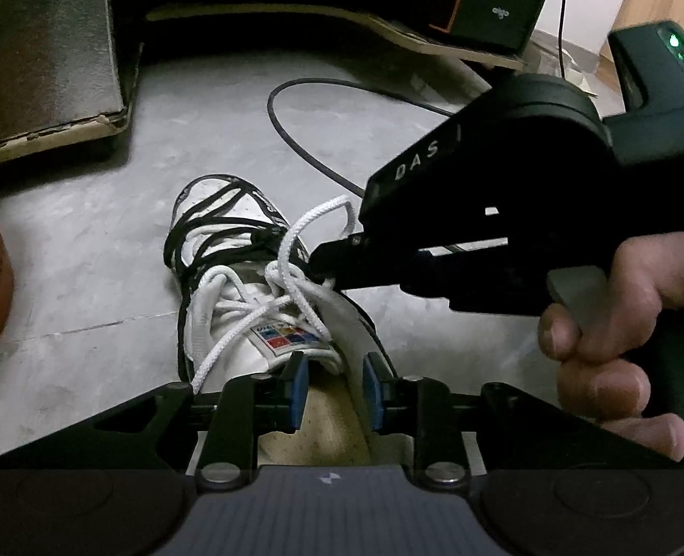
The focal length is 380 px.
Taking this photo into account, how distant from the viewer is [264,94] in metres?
0.495

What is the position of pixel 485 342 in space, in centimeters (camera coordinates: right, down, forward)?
(12.6, 5.7, 31.6)

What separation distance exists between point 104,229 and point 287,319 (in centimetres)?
23.6

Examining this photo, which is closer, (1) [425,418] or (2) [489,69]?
(1) [425,418]

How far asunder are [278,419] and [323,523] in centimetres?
5.2

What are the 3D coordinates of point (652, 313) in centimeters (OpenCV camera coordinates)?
(8.2, 1.0, 7.6)

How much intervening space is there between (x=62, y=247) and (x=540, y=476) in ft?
1.254

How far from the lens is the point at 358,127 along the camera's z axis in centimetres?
47.9

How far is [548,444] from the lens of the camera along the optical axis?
0.210 ft

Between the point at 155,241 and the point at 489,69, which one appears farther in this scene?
the point at 489,69

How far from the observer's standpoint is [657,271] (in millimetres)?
78

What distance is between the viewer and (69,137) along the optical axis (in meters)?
0.291

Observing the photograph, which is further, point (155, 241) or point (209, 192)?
point (155, 241)

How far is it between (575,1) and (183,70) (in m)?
1.251

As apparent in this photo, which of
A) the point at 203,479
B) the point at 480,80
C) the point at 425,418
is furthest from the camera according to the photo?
the point at 480,80

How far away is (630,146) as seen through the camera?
0.081m

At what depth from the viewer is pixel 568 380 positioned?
98mm

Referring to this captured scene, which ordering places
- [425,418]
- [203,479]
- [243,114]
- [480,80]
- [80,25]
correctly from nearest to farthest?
[203,479]
[425,418]
[80,25]
[243,114]
[480,80]

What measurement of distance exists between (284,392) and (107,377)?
206 millimetres

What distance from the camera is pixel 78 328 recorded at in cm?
25.0

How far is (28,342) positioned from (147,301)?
0.116 metres

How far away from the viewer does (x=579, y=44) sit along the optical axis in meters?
1.001

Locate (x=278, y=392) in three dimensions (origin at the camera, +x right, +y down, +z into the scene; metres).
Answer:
(-0.018, 0.033, 0.105)
